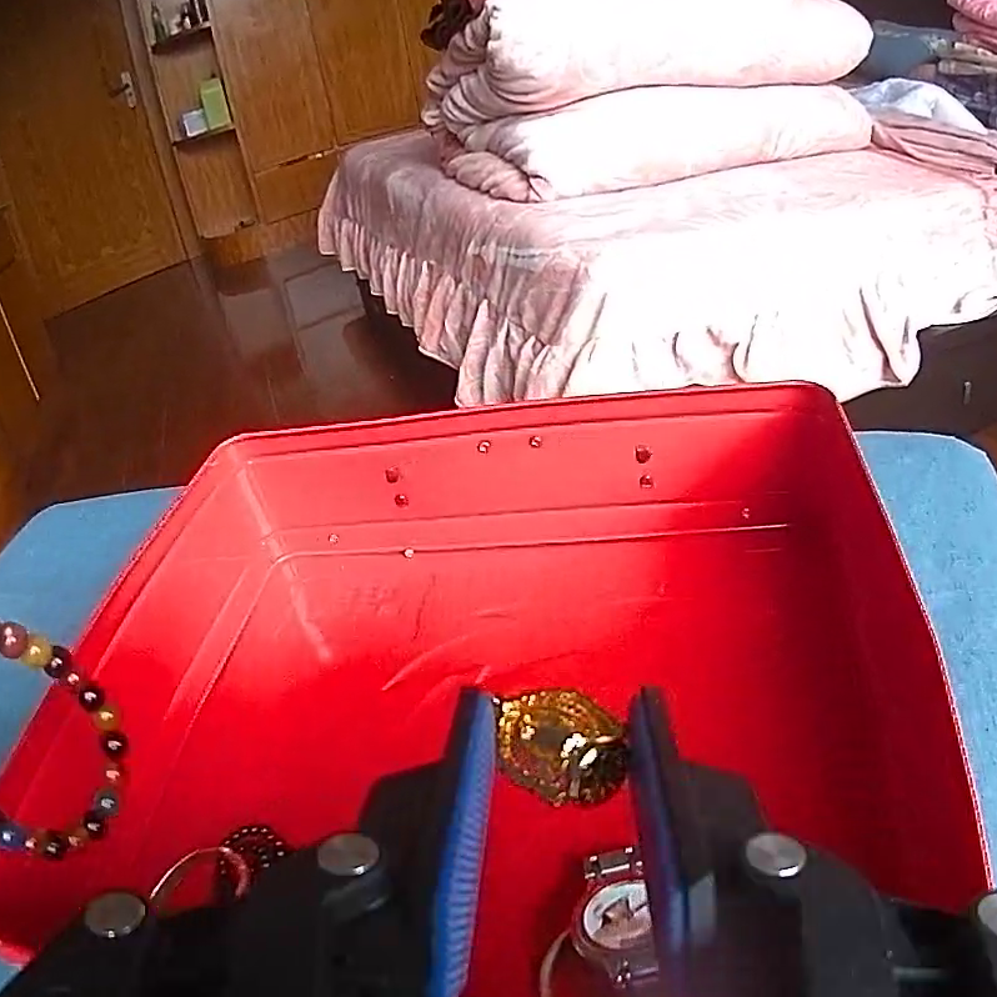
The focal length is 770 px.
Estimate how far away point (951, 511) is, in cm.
31.0
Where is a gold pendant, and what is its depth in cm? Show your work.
Position in the image: (561, 746)
Edges: (562, 689), (562, 805)
Apparent span = 805 − 689 = 116 px
True span ≈ 2.0 cm
Distance from the camera = focal length × true span ÷ apparent span = 770 × 2.0 ÷ 116 = 13.3 cm
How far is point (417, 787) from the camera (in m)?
0.094
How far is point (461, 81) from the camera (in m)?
1.062
